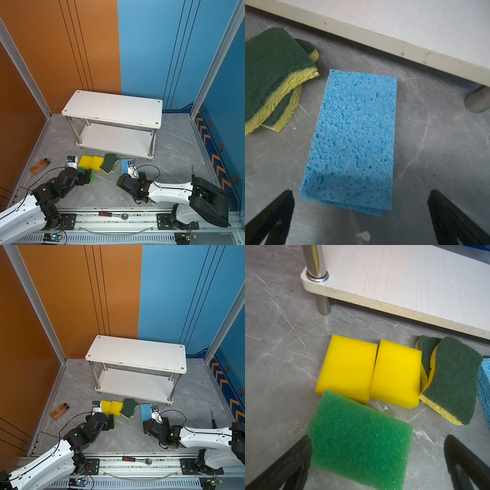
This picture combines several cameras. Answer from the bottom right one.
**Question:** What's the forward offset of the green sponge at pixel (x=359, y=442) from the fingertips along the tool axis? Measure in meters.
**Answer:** 0.036 m

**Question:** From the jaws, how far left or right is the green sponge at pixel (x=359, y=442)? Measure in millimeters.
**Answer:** Left: 20 mm

